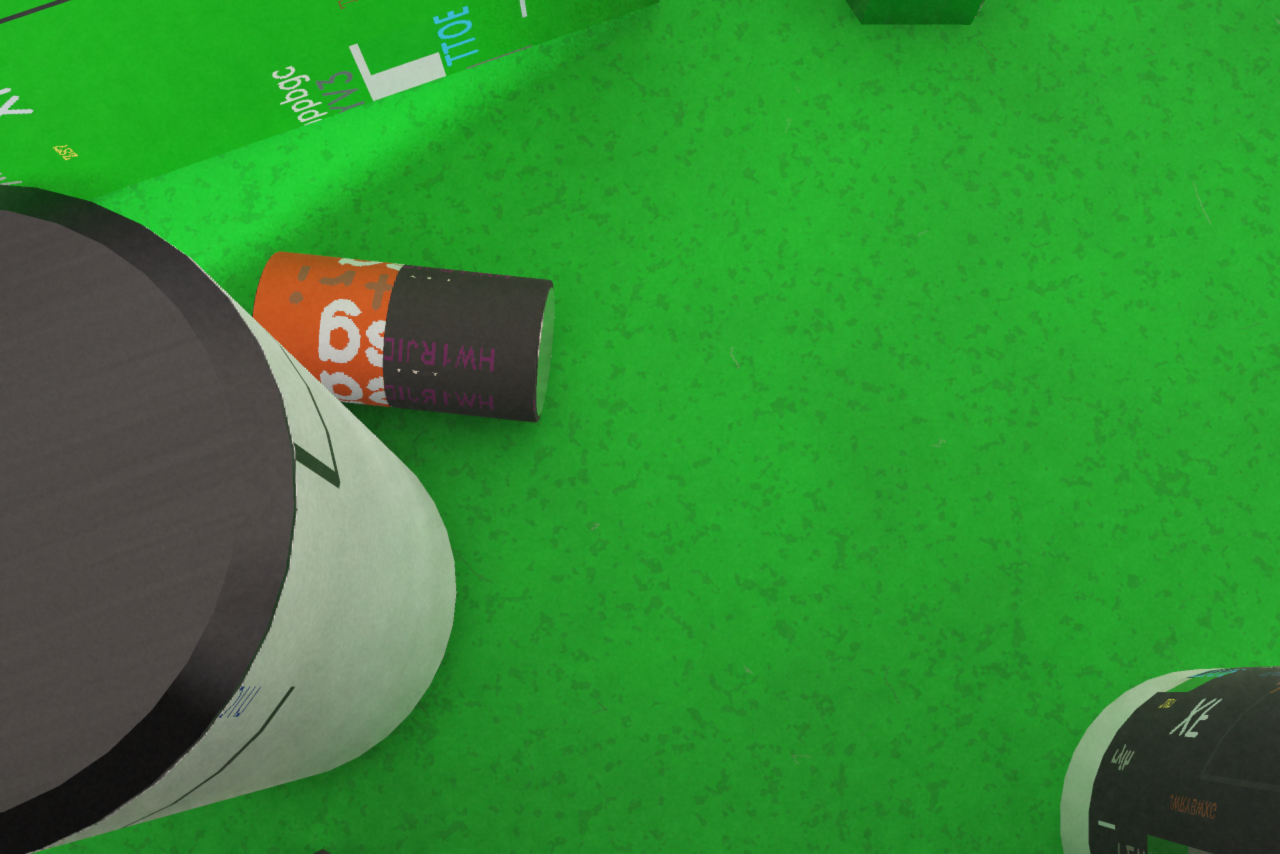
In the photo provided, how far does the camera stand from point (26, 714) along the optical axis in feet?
0.378

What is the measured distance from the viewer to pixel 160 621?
0.117 m

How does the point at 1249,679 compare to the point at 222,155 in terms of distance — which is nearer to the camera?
the point at 1249,679

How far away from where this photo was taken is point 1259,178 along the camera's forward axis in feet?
0.838

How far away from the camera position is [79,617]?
11.7cm

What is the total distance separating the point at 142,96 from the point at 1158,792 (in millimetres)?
201

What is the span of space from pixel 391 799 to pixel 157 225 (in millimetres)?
119

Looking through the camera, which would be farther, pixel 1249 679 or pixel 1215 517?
pixel 1215 517

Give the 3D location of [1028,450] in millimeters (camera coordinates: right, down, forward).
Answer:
(73, 4, 245)

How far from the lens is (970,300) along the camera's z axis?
0.821ft

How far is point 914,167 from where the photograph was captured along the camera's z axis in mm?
256

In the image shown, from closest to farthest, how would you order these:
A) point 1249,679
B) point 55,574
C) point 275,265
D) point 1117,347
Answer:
point 55,574 → point 1249,679 → point 275,265 → point 1117,347

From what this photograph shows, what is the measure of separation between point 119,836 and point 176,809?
9.7 cm

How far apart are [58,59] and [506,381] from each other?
8.8 cm

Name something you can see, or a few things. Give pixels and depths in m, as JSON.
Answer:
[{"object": "can", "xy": [185, 542], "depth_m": 0.118}]

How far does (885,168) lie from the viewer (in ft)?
0.838

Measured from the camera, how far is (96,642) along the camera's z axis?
11.7 centimetres

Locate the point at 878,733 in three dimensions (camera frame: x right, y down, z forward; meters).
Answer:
(0.043, 0.056, 0.234)
